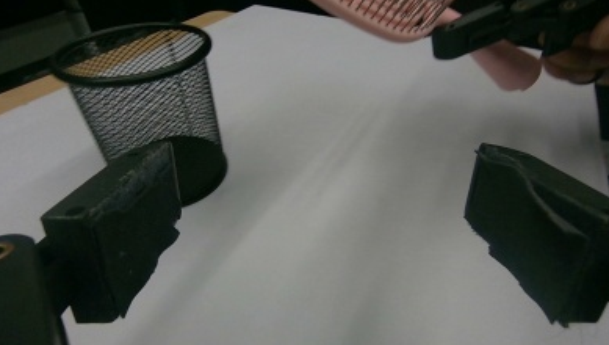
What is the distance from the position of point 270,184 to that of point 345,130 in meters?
0.094

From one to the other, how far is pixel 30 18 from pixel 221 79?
5.023 ft

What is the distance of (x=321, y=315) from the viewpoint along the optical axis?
0.584 ft

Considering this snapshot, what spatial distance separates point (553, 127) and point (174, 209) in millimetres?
347

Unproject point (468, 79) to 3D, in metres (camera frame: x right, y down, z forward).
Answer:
(0.185, -0.105, 0.384)

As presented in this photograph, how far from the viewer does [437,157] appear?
278 millimetres

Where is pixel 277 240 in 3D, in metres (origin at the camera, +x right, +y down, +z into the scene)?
(-0.017, 0.043, 0.215)

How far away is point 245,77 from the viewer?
386 millimetres

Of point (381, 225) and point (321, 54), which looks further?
point (321, 54)

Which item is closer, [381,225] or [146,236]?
[146,236]

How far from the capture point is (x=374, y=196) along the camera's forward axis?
24.4 cm

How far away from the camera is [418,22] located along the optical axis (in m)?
0.187

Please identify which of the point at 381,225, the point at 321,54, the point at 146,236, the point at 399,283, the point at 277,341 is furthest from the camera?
the point at 321,54

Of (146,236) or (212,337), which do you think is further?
(212,337)

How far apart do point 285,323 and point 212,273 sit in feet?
0.174

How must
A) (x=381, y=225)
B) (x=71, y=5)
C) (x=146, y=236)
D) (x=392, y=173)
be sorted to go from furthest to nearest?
(x=71, y=5)
(x=392, y=173)
(x=381, y=225)
(x=146, y=236)

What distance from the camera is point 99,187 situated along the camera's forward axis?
7.2cm

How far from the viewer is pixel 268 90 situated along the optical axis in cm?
36.5

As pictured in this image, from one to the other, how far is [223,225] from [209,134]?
2.43 inches

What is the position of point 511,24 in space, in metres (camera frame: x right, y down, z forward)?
(0.118, -0.084, 0.193)

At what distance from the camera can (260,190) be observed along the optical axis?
0.819ft

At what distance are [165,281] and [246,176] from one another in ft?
0.319

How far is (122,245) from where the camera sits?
0.236ft
